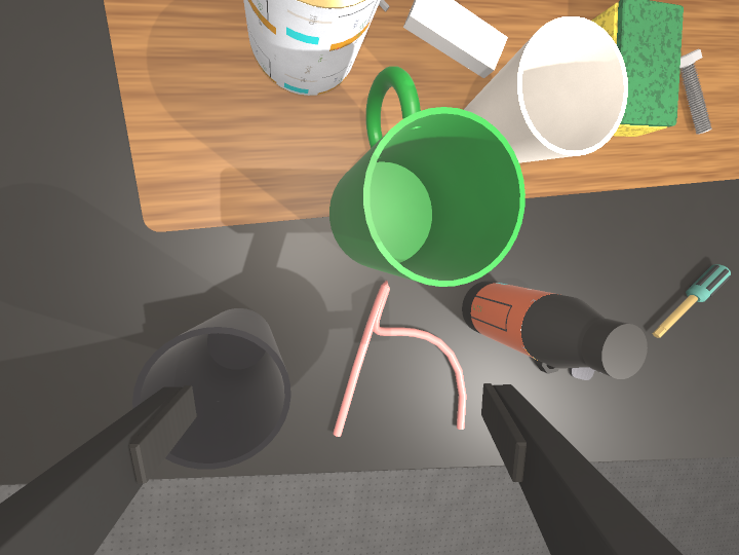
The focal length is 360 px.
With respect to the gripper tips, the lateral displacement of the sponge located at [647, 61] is 23 cm to the right.
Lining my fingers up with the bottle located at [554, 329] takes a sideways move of 12 cm to the right.
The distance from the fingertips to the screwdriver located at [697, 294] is 43 cm.
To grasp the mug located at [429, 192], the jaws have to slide right.
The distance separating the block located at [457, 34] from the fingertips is 29 cm.
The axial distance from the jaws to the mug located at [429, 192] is 21 cm.
